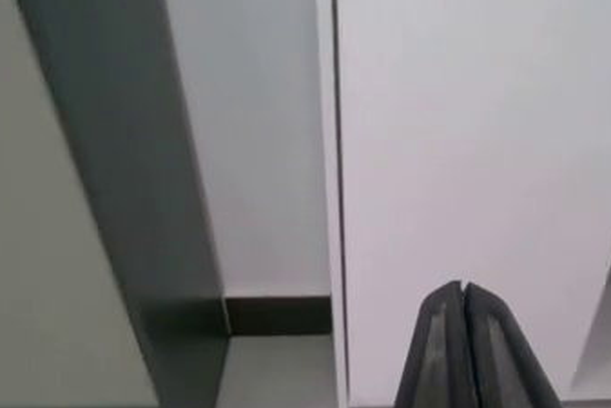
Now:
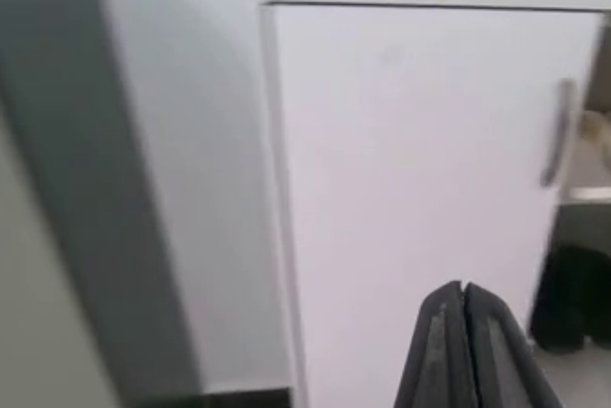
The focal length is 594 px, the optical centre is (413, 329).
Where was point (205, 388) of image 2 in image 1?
[227, 291]
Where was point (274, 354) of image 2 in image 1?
[308, 249]
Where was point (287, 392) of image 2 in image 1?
[327, 302]
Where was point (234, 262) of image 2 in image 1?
[262, 117]
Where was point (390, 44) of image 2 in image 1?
out of view
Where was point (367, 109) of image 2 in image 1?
out of view
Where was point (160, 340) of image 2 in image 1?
[165, 192]
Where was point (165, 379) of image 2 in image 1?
[171, 246]
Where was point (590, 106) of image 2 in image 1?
out of view
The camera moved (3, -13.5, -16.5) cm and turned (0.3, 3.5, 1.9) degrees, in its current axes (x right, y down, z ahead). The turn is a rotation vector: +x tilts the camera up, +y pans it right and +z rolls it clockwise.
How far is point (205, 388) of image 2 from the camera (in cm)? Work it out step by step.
Match in image 1: (227, 291)
Lens distortion: small
With the camera's turn undone = (227, 291) rotated by (-0.3, -3.5, -1.9) degrees = (185, 300)
Disparity in y = 300 - 388 = -88 px
Pixels from centre = 300 - 329 = -29 px
Depth = (focal length · move down - pixels from centre · move ahead) / disparity = (594 · (-13.5) - (-29) · (-16.5)) / (-88) = (-8019 - 478.5) / (-88) = -8497.5 / (-88) = 96.6 cm
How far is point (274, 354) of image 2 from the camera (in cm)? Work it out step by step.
Match in image 1: (308, 249)
Lens distortion: small
With the camera's turn undone = (308, 249) rotated by (-0.3, -3.5, -1.9) degrees = (268, 255)
Disparity in y = 255 - 354 = -99 px
Pixels from centre = 255 - 329 = -74 px
Depth = (focal length · move down - pixels from centre · move ahead) / disparity = (594 · (-13.5) - (-74) · (-16.5)) / (-99) = (-8019 - 1221) / (-99) = -9240 / (-99) = 93.3 cm
